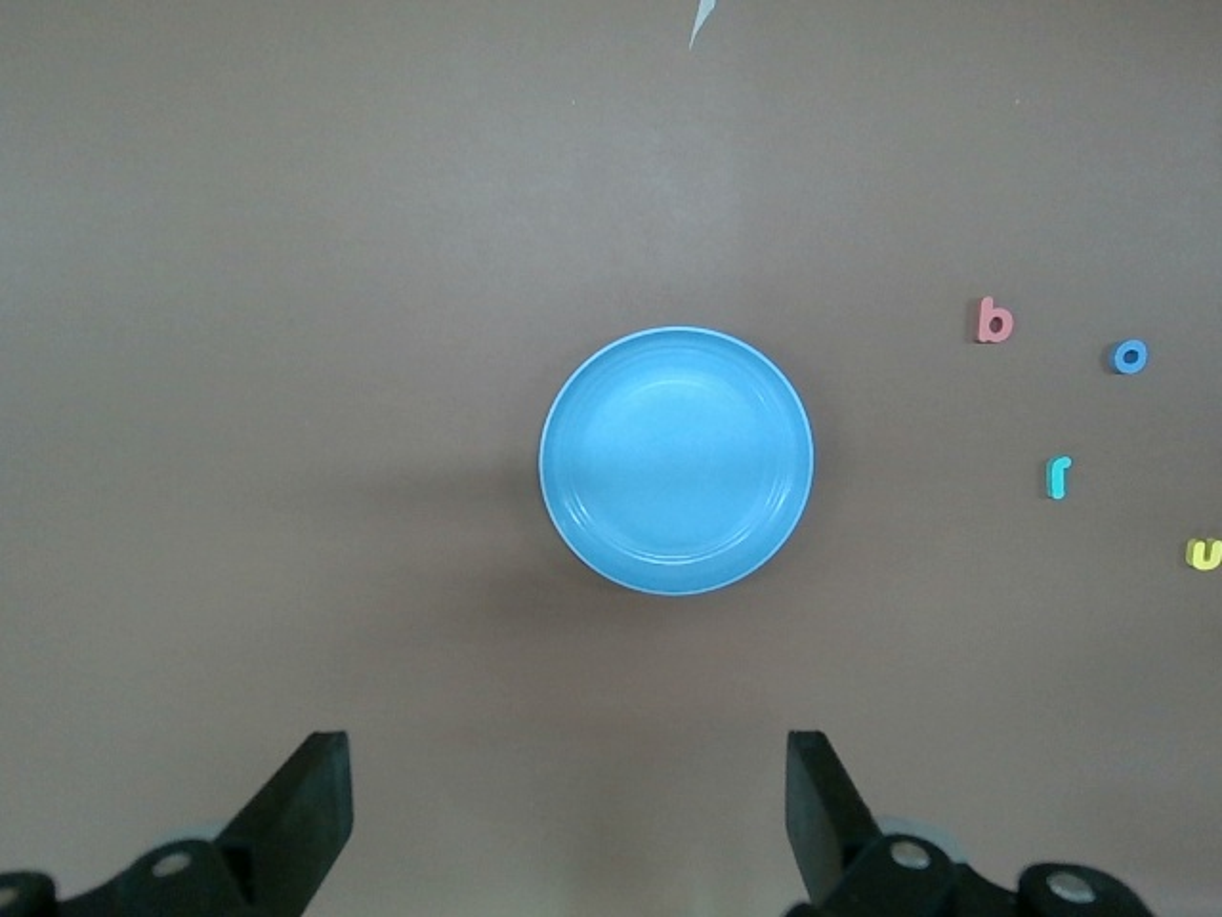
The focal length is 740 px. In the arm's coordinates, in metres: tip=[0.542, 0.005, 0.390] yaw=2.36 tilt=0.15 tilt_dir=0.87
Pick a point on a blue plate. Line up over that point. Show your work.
Blue plate: at (676, 449)
Where the gripper would land: (595, 429)
Error right in the image ≈ 0.059 m
Error up in the image ≈ -0.017 m
Image right, in the arm's axes = (cos(yaw), sin(yaw)) = (cos(2.36), sin(2.36)) = (-0.710, 0.704)
Image up, in the arm's axes = (-sin(yaw), cos(yaw)) = (-0.704, -0.710)
Move = error right × image right + error up × image up = 0.059 × (-0.710, 0.704) + (-0.017) × (-0.704, -0.710) = (-0.030, 0.054) m
New position = tip + move = (0.542, 0.005) + (-0.030, 0.054) = (0.512, 0.059) m
Distance to move = √((-0.030)² + 0.054²) = 0.062 m
Lined up before moving (within 0.02 m)? 0.062 ≥ 0.02, so no
